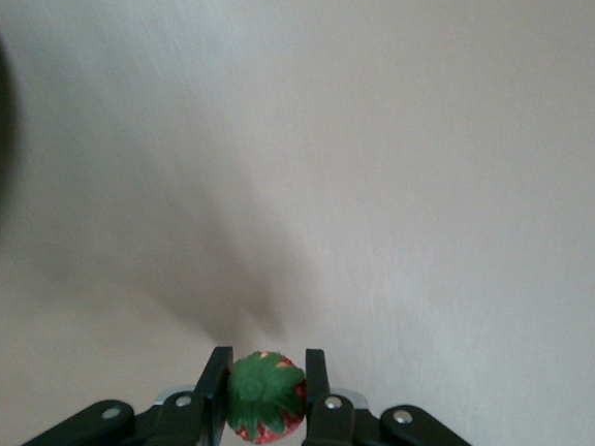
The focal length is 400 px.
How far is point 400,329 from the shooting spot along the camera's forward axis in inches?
7.61

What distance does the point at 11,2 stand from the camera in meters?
0.168

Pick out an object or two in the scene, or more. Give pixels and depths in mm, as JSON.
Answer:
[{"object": "small red strawberry", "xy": [265, 399], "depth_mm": 127}]

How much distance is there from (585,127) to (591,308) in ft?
0.295

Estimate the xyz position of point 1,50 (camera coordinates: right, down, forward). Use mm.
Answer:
(-125, -73, 169)

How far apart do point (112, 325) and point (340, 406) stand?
119 mm

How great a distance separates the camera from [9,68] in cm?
17.0

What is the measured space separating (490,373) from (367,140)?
0.131m

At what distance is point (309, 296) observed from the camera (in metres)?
0.188

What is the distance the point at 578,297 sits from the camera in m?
0.200

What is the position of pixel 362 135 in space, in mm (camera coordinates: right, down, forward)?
(29, -40, 185)

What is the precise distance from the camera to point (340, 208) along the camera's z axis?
18.6 centimetres

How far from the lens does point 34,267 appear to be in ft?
0.580

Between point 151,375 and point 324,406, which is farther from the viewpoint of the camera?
point 151,375

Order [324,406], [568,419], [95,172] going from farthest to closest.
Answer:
[568,419] > [95,172] > [324,406]

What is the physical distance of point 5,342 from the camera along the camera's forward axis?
17.8 cm

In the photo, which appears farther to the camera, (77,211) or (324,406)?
(77,211)

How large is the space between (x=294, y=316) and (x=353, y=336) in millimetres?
30
